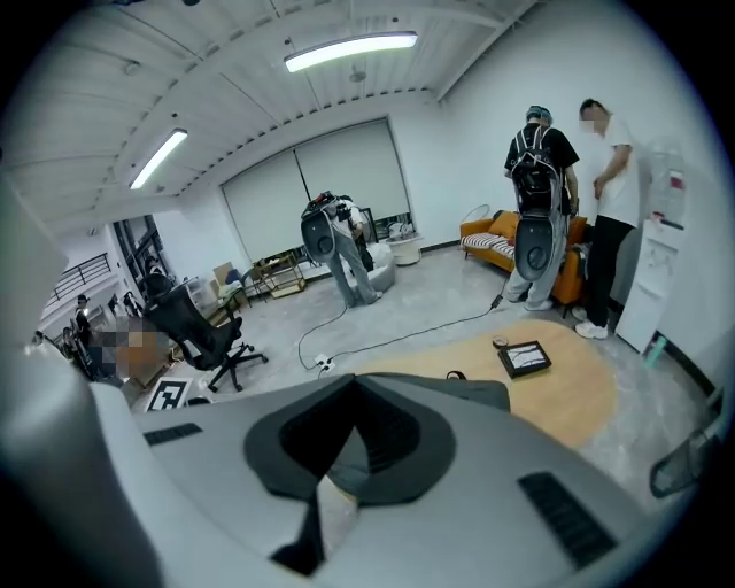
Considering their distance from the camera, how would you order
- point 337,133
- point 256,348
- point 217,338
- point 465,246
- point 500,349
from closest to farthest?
1. point 500,349
2. point 217,338
3. point 256,348
4. point 465,246
5. point 337,133

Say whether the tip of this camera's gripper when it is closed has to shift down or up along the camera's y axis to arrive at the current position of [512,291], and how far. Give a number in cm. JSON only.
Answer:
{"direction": "up", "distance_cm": 7.8}

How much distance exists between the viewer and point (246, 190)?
2.641m

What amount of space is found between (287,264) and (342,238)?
1897mm

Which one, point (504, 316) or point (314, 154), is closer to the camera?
point (504, 316)

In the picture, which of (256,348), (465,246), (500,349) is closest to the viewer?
(500,349)

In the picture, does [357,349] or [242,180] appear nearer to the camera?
[357,349]

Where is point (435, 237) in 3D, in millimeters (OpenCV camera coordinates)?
(1336, -1007, 2846)

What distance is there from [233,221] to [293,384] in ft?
11.196

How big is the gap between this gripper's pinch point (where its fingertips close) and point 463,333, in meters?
1.309

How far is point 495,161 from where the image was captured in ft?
5.078

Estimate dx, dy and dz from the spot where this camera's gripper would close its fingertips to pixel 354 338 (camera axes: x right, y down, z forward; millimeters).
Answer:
(-43, 328, 1364)

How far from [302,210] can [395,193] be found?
166.5 cm

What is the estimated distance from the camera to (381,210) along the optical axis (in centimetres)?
285.6

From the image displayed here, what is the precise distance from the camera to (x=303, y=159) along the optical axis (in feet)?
8.103

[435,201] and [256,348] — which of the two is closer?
[256,348]

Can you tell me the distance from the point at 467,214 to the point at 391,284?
1.978 m

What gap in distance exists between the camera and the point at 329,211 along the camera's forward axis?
1.385 meters

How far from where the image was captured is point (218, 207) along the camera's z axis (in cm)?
261.0

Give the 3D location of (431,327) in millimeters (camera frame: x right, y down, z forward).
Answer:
(562, 268, 1304)

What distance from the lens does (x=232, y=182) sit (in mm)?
2547

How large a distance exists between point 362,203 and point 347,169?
0.645 m

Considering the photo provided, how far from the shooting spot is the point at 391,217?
2924mm

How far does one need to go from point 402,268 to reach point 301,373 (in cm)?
200.9

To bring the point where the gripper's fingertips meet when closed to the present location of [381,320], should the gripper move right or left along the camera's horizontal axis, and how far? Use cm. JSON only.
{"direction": "right", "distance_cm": 20.7}

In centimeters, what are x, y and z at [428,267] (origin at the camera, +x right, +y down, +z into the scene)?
(98.1, -38.7, 236.6)

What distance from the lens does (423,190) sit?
2.528 m
